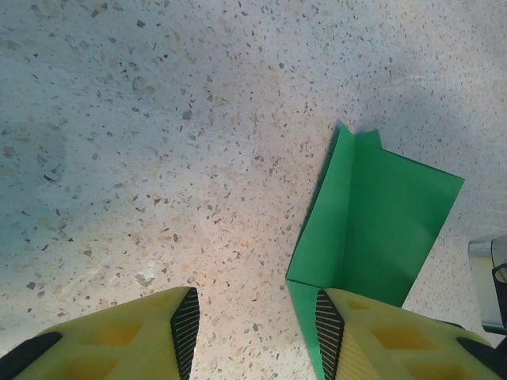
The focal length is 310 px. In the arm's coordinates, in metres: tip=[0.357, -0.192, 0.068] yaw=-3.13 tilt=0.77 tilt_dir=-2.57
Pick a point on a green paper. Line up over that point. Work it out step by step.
Green paper: pixel (383, 206)
Going straight down, the gripper lands at: (176, 257)
Offset right in the picture ≈ 0.133 m
Offset up in the picture ≈ 0.013 m
Picture right, in the arm's axes = (cos(yaw), sin(yaw)) = (cos(-3.13), sin(-3.13)) = (-1.000, -0.012)
Picture up, in the arm's axes = (-sin(yaw), cos(yaw)) = (0.012, -1.000)
Move = offset right · picture right + offset up · picture up = 0.133 · (-1.000, -0.012) + 0.013 · (0.012, -1.000) = (-0.133, -0.015) m
New position = tip + move = (0.357, -0.192) + (-0.133, -0.015) = (0.224, -0.207) m
Length of the move = √((-0.133)² + (-0.015)²) = 0.134 m
Lined up already (within 0.02 m)? 0.134 ≥ 0.02, so no
